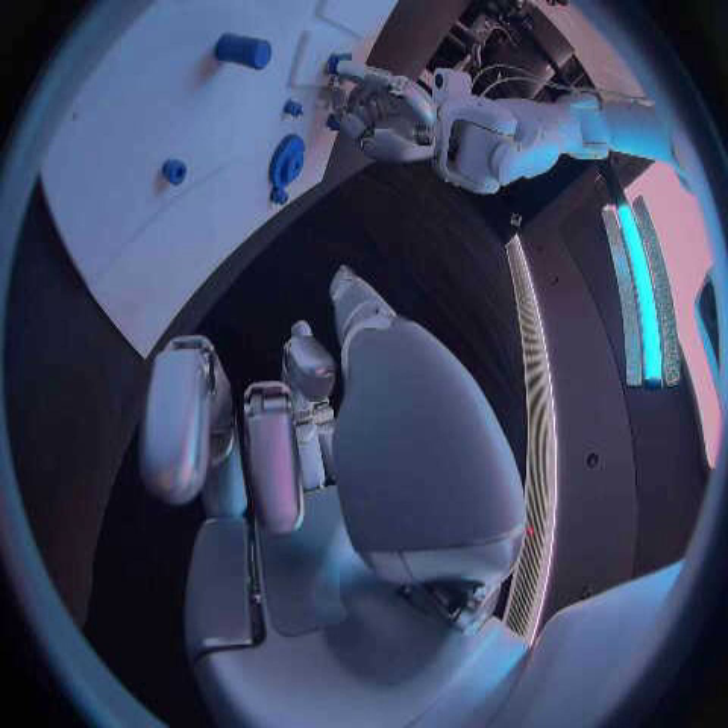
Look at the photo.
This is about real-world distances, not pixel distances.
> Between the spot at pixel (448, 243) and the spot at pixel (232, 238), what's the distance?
Around 142.9 centimetres.
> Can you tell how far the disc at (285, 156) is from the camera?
Around 19.0 centimetres.
